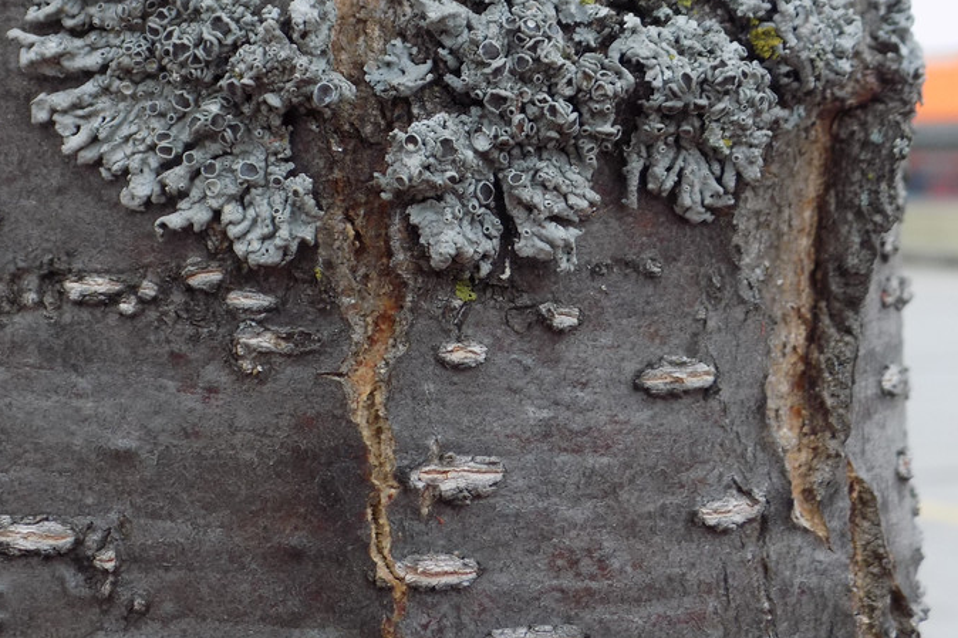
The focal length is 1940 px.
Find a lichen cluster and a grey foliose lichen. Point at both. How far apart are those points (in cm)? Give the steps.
Lichen cluster: at (454, 77), depth ≈ 14.8 cm
Grey foliose lichen: at (176, 73), depth ≈ 14.6 cm
Gap across the image ≈ 2.1 cm
Depth gap = 14.8 − 14.6 = 0.2 cm
Straight-line distance = √(gap across the image² + depth gap²) = √(2.1² + 0.2²) = 2.1 cm
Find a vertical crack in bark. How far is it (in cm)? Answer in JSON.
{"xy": [799, 327], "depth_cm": 16.0}
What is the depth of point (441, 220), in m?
0.147
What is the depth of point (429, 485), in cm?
14.7
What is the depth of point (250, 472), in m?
0.147
